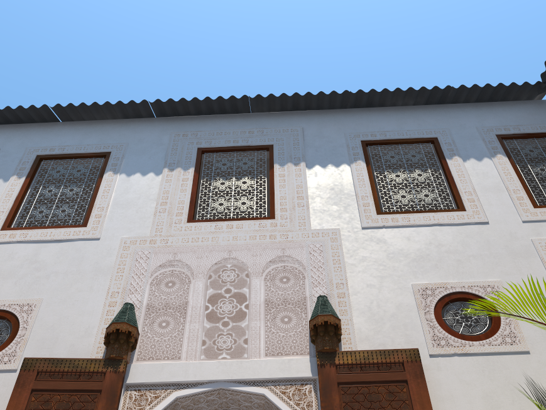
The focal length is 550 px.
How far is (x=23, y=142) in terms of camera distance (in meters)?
5.00

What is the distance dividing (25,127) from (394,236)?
3.51 metres

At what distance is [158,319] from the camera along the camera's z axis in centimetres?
334

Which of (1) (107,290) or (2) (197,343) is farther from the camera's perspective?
(1) (107,290)

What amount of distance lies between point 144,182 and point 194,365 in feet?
6.17

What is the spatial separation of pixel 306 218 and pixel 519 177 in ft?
5.61

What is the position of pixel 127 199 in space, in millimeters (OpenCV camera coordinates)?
(-1121, -38, 4297)

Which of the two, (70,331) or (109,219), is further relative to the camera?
(109,219)

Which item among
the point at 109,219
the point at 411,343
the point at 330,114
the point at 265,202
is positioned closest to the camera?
the point at 411,343

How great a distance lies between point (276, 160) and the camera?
461 cm

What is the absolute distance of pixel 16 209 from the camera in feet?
14.0

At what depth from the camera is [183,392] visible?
293 cm

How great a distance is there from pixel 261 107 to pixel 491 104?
82.1 inches

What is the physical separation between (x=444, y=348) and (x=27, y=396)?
2322mm

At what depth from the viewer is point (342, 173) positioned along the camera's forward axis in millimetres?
4439

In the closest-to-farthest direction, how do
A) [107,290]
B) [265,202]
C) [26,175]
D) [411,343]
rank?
1. [411,343]
2. [107,290]
3. [26,175]
4. [265,202]

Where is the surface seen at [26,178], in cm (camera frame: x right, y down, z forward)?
(-201, -21, 457)

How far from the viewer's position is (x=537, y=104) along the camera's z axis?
5.10 metres

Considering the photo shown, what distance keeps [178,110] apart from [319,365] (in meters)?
3.09

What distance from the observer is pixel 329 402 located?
277 cm

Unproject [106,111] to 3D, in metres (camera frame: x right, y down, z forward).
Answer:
(-1.52, -0.84, 5.20)

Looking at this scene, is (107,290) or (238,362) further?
(107,290)

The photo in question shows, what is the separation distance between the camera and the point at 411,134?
480cm
